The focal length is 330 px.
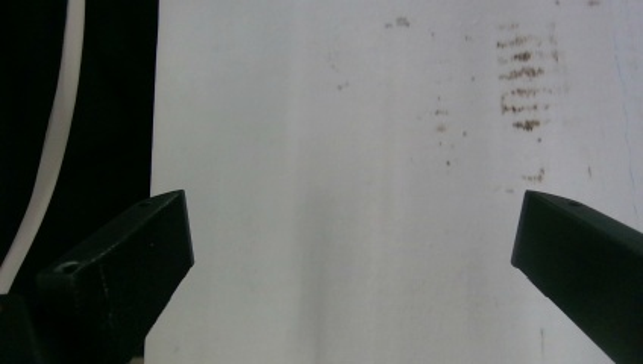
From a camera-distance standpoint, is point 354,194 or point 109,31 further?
point 109,31

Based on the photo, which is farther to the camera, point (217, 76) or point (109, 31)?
point (109, 31)

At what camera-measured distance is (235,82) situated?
0.702 feet

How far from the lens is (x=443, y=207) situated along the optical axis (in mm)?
203

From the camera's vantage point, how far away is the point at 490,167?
20.5 centimetres

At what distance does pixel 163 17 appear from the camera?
0.722 ft

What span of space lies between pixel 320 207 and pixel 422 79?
105 mm

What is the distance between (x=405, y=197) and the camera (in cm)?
20.4

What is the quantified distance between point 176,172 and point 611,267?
0.684 ft

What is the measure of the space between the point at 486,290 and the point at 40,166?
0.358 meters

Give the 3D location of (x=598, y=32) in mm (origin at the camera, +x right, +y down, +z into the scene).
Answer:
(180, -97, 212)

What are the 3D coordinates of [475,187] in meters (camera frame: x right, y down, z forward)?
(0.096, 0.004, 0.204)

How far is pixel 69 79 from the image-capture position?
0.296 metres

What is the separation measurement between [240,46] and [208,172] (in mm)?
86

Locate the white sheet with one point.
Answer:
(341, 188)

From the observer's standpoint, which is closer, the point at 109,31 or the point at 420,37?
the point at 420,37

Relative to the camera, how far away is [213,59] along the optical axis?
0.709ft

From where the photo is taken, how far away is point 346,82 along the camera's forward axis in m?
0.213
